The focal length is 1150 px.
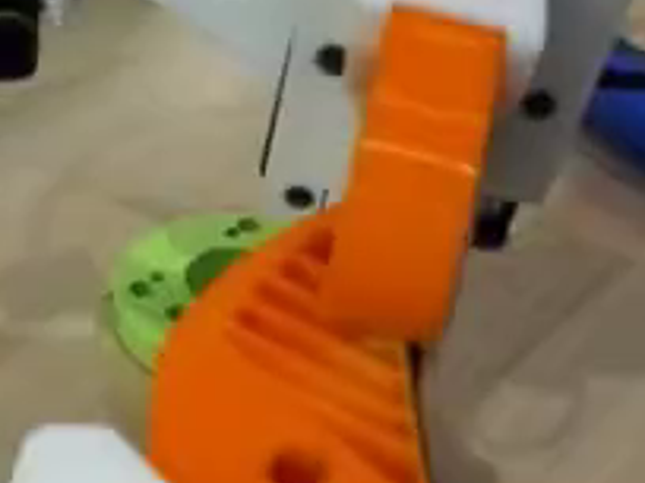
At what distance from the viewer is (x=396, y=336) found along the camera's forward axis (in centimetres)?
15.9

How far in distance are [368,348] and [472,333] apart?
294 millimetres

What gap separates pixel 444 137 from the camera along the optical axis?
16.0 cm

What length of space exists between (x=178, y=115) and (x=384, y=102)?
1.321 ft

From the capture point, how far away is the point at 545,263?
1.598 feet

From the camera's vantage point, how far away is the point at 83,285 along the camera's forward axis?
0.448 m

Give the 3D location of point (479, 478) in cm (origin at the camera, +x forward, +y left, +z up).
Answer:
(38.5, -5.3, -8.0)

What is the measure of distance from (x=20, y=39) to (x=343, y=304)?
7.65 inches

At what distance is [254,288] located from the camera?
0.164m

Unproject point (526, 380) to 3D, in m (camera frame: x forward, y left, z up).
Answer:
(0.427, -0.076, -0.052)

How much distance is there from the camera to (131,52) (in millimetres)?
603

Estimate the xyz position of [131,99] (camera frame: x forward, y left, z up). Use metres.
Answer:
(0.565, 0.093, 0.069)

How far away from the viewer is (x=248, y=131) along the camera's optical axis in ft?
1.809

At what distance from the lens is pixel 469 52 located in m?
0.172

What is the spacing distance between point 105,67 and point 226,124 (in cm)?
8.0

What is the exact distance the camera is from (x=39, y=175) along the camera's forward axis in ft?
1.660
